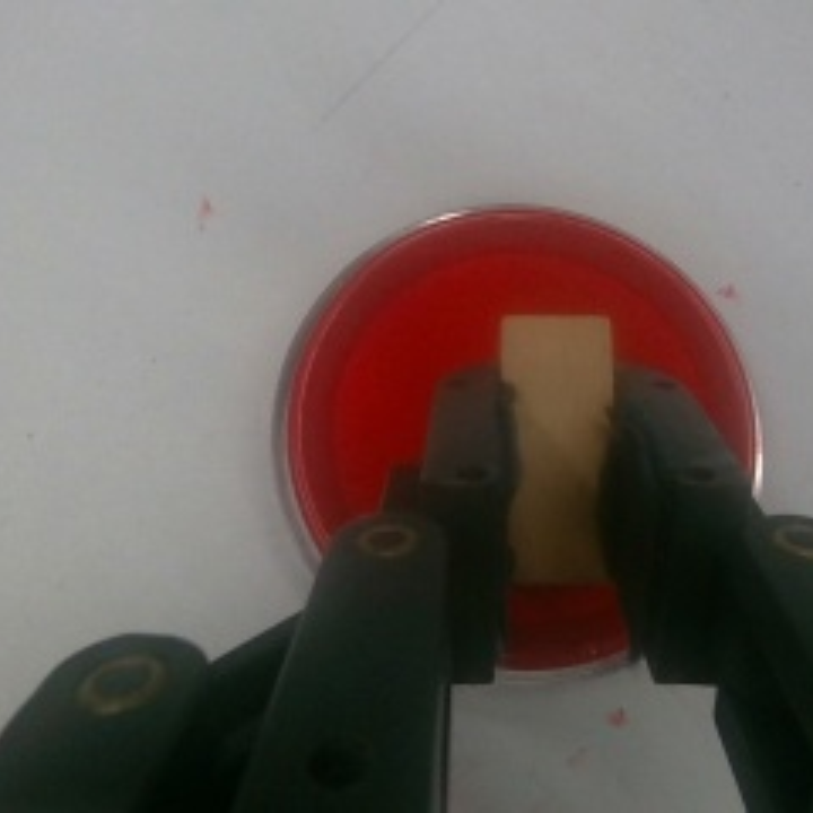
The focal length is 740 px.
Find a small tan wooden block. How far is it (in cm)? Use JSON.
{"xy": [557, 347], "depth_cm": 9.7}
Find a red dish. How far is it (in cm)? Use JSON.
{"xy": [482, 265], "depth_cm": 12.6}
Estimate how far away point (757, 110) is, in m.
0.16
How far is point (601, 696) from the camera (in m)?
0.12
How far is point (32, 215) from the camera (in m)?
0.14
